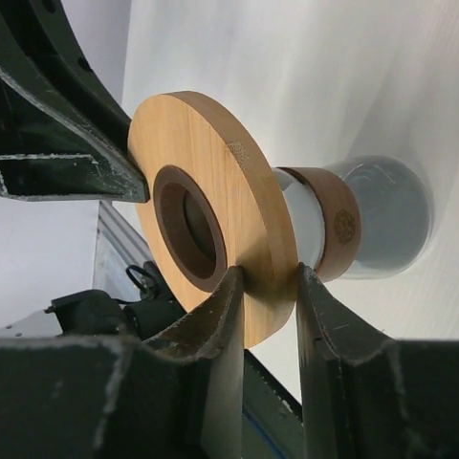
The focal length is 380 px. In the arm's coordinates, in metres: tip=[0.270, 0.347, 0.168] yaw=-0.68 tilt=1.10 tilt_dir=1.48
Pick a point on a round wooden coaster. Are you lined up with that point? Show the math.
Round wooden coaster: pixel (215, 215)
Going straight down, the gripper lands at: (436, 248)
Gap right in the picture: about -0.015 m
Gap up in the picture: about 0.023 m
Picture right, in the arm's axes = (cos(yaw), sin(yaw)) = (cos(-0.68), sin(-0.68)) = (0.778, -0.629)
Picture up, in the arm's axes = (-sin(yaw), cos(yaw)) = (0.629, 0.778)
Move = gap right * picture right + gap up * picture up = -0.015 * (0.778, -0.629) + 0.023 * (0.629, 0.778) = (0.003, 0.027) m
Goal = tip + move = (0.270, 0.347) + (0.003, 0.027) = (0.273, 0.374) m
Length of the move = sqrt(0.003^2 + 0.027^2) = 0.027 m
Lined up (within 0.02 m)? 0.027 >= 0.02, so no
